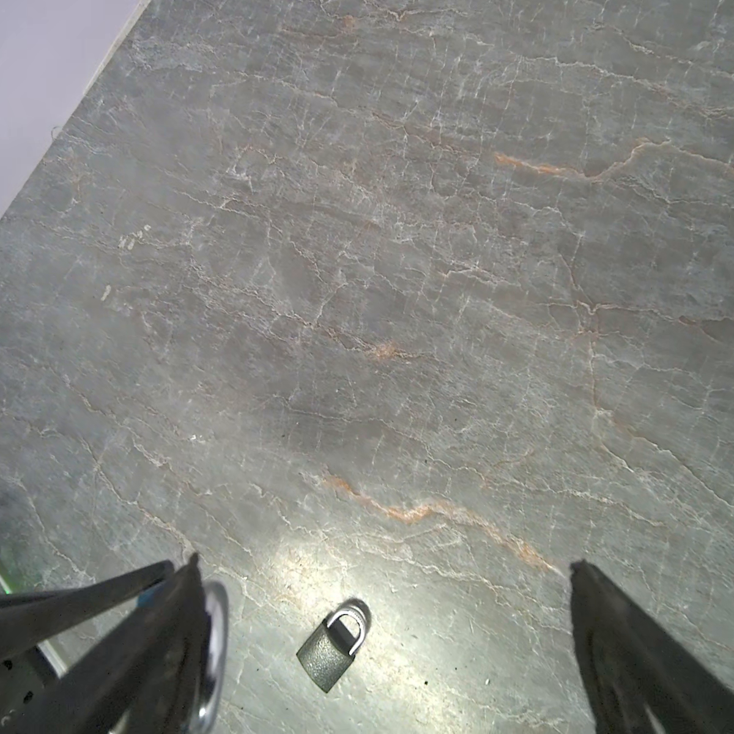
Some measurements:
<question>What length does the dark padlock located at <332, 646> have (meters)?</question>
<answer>around 0.059 meters</answer>
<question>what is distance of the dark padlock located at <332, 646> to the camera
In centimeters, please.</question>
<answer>The camera is 28.9 centimeters from the dark padlock located at <332, 646>.</answer>
